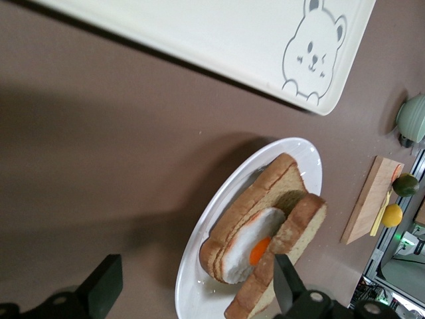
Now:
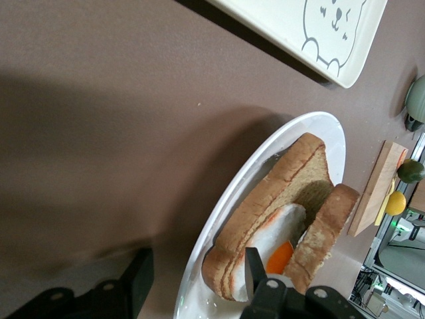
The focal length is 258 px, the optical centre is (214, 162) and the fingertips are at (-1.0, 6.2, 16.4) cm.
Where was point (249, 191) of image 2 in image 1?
[238, 196]
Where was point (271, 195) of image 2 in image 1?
[254, 199]
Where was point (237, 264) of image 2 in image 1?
[226, 252]
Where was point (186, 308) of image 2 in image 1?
[185, 285]
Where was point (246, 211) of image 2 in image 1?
[234, 211]
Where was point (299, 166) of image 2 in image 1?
[275, 178]
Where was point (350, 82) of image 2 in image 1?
[328, 110]
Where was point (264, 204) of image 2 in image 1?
[248, 206]
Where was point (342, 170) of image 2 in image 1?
[320, 182]
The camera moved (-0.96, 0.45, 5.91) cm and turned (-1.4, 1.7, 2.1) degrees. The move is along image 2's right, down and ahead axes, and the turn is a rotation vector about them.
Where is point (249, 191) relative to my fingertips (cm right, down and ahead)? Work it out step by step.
Same point in image 1: (238, 196)
Lens distortion: small
Corrected for the turn = (238, 196) rotated by (1.4, -1.7, -2.1) degrees = (231, 189)
Disparity in x = 231 - 249 = -18 px
Pixels from centre = 231 - 214 = 17 px
Depth = (focal length * move right - pixels from centre * move ahead) / disparity = (258 * (-0.96) - 17 * 5.91) / (-18) = (-247.68 - 100.47) / (-18) = -348.15 / (-18) = 19.3 cm
Right of the camera = (x - centre x) * depth / focal length = (249 - 214) * 19.3 / 258 = 2.6 cm
Down from the camera = (y - centre y) * depth / focal length = (191 - 162) * 19.3 / 258 = 2.2 cm
Offset = (right, down, depth) - fingertips = (2.6, 2.2, 19.3) - (-1.0, 6.2, 16.4) = (3.6, -4.0, 2.9) cm
Is that point where the fingertips would close? no
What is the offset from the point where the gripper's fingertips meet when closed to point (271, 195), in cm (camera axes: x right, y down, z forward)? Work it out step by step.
Same point in image 1: (254, 199)
Lens distortion: small
Corrected for the turn = (254, 199) rotated by (1.4, -1.7, -2.1) degrees = (247, 191)
Disparity in x = 247 - 271 = -24 px
Pixels from centre = 247 - 214 = 33 px
Depth = (focal length * move right - pixels from centre * move ahead) / disparity = (258 * (-0.96) - 33 * 5.91) / (-24) = (-247.68 - 195.03) / (-24) = -442.71 / (-24) = 18.4 cm
Right of the camera = (x - centre x) * depth / focal length = (271 - 214) * 18.4 / 258 = 4.1 cm
Down from the camera = (y - centre y) * depth / focal length = (195 - 162) * 18.4 / 258 = 2.4 cm
Offset = (right, down, depth) - fingertips = (4.1, 2.4, 18.4) - (-1.0, 6.2, 16.4) = (5.1, -3.8, 2.0) cm
Is that point where the fingertips would close? no
